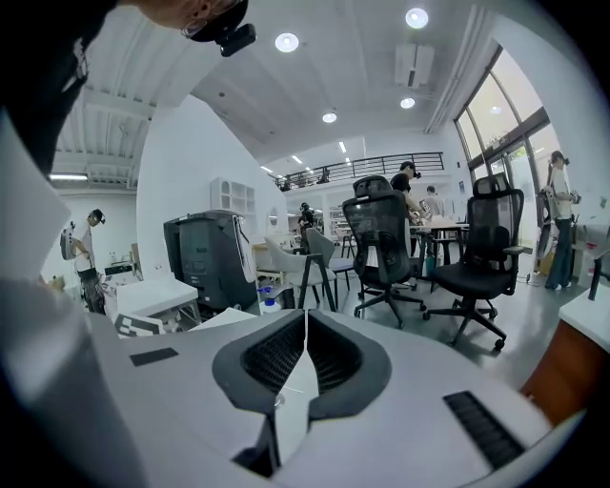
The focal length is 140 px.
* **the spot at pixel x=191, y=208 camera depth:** 1.97 m.
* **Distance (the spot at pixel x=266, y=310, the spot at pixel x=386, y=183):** 1.01 m.
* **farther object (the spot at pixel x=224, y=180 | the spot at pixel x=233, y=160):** The spot at pixel x=233, y=160.
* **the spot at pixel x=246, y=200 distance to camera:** 2.99 m.
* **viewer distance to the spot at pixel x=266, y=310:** 0.38 m.
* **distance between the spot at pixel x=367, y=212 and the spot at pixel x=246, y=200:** 2.74 m.
